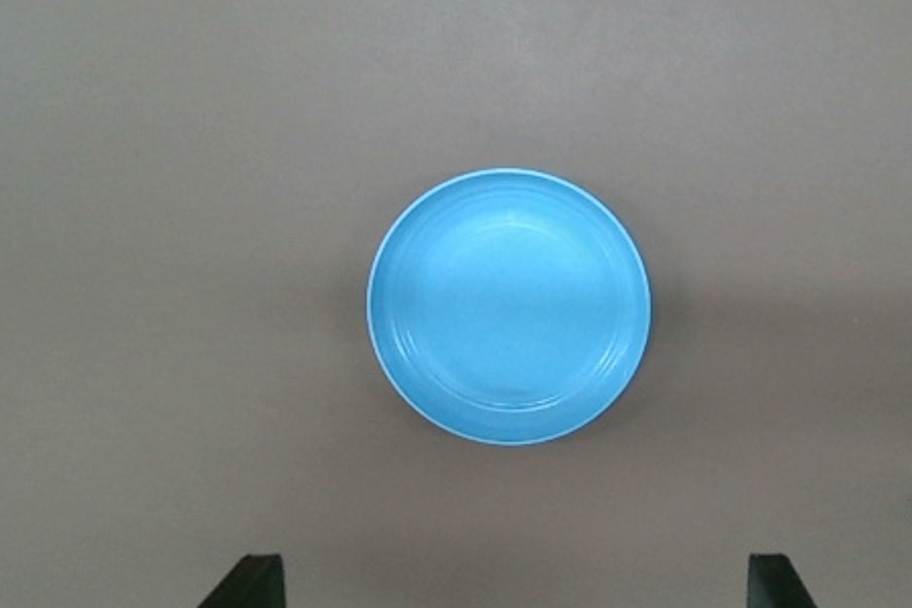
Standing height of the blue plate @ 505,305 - 0.8 inches
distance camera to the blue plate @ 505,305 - 22.4 inches
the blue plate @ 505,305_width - 7.7 inches
